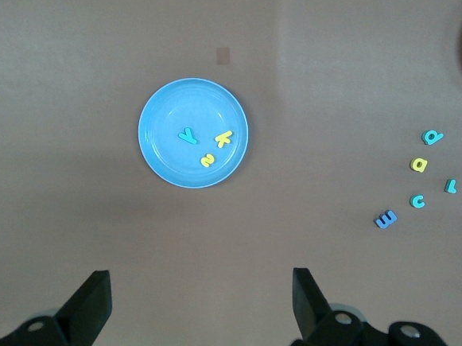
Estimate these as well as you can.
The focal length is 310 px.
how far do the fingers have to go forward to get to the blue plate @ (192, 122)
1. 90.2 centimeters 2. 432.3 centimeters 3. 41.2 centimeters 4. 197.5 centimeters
3. 41.2 centimeters
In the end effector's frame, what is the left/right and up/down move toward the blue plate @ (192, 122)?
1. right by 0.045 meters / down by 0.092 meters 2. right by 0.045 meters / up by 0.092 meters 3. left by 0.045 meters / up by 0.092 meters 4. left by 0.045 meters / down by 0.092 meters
3. left by 0.045 meters / up by 0.092 meters
